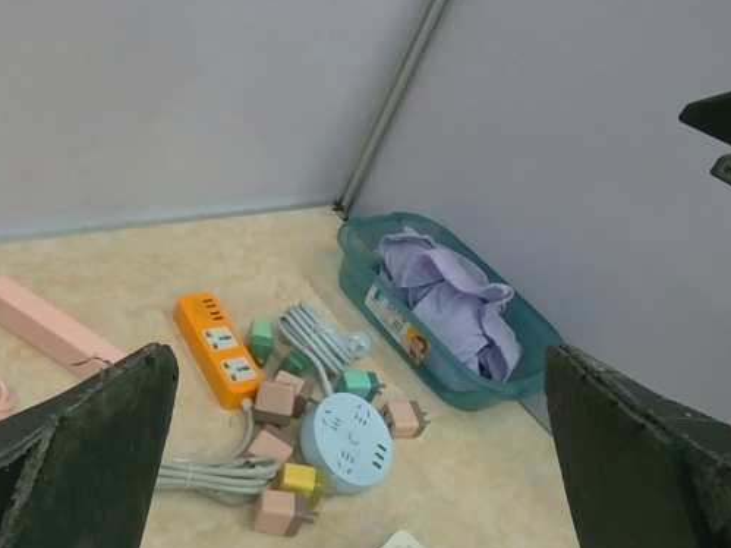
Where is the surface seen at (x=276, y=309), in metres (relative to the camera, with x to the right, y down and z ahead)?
(-0.124, 0.050, 0.874)

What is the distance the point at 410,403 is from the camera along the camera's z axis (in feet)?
2.605

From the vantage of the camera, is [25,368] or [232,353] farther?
[232,353]

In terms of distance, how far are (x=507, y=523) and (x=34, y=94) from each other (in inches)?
29.02

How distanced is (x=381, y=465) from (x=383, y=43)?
656 mm

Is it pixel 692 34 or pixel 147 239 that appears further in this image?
pixel 147 239

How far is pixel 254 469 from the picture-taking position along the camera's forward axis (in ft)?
1.995

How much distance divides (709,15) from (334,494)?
0.714 m

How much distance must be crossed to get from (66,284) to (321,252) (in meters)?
0.400

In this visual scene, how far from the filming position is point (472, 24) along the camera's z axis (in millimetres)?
978

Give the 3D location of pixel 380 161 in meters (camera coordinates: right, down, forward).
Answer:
(0.026, -0.204, 1.156)

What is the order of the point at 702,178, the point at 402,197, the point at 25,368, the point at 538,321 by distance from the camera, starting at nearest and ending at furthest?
the point at 25,368 < the point at 702,178 < the point at 538,321 < the point at 402,197

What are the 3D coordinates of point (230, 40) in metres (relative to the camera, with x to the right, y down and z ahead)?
(-0.177, -0.305, 0.825)

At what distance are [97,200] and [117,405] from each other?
0.818 metres

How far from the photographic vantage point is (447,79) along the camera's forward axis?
1029mm

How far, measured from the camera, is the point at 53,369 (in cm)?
65.7

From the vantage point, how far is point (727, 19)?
0.750 m

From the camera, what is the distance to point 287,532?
0.619 metres

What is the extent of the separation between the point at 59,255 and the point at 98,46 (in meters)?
0.258

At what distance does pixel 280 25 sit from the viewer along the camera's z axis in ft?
2.815

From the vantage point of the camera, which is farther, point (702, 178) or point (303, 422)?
point (702, 178)

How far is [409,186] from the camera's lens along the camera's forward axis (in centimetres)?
112.0

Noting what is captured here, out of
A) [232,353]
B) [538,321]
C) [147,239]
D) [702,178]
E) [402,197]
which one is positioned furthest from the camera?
[402,197]
